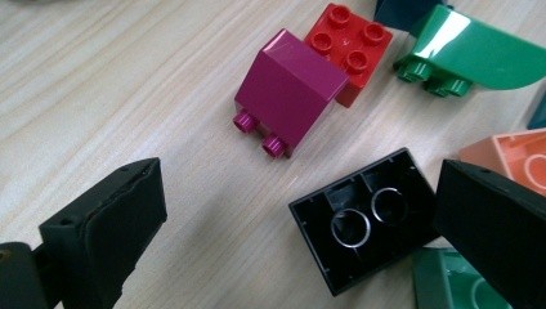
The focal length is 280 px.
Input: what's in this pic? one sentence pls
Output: A wrist or gripper camera view of colorful toy building bricks spread over a light wood-grain surface, with black gripper fingers at the edges.
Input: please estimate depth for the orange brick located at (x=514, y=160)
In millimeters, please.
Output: about 106 mm
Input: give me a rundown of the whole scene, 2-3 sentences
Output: Several toy building bricks are scattered on a light wood-grain surface, including magenta, red, green, black and salmon-orange ones. The black one shows its hollow underside, and the magenta one is tipped so its studs point sideways. Black gripper fingers come in from the lower left and right, and neither is holding a brick.
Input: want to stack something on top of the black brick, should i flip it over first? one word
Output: Yes
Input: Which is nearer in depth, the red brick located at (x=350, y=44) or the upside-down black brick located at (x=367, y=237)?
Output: the upside-down black brick
